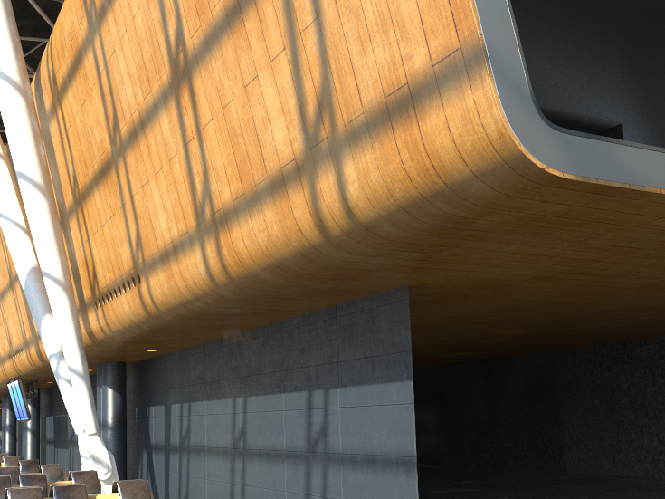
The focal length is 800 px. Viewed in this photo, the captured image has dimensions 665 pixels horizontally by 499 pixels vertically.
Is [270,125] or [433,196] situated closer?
[433,196]

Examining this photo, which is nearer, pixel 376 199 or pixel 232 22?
pixel 376 199

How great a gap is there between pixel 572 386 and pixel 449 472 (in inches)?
163

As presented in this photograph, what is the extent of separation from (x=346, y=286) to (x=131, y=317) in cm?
478

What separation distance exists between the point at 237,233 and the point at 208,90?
1.47 metres

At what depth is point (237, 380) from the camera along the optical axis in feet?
42.2

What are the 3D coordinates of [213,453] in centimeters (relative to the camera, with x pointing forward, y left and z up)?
(1358, 207, -354)

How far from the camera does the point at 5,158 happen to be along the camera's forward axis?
54.4 feet

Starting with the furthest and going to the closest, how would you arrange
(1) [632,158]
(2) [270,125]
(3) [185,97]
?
1. (3) [185,97]
2. (2) [270,125]
3. (1) [632,158]

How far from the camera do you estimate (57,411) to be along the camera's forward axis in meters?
26.4

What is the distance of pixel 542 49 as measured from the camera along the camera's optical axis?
45.4 feet

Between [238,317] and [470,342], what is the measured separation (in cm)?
666

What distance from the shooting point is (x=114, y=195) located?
38.0 ft

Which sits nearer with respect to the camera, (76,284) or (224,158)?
(224,158)

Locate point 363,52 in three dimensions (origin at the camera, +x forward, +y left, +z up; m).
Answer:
(5.95, -0.22, 1.41)

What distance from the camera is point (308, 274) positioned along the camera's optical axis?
8047 millimetres

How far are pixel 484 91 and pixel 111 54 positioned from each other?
6.90m

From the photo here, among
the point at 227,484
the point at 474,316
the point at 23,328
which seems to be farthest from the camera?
the point at 23,328

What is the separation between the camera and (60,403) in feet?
85.5

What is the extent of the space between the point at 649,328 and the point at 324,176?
32.8 feet

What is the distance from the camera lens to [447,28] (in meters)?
5.17

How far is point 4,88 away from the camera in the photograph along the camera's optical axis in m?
13.5

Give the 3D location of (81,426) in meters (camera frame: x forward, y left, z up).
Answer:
(15.09, 4.86, -3.41)
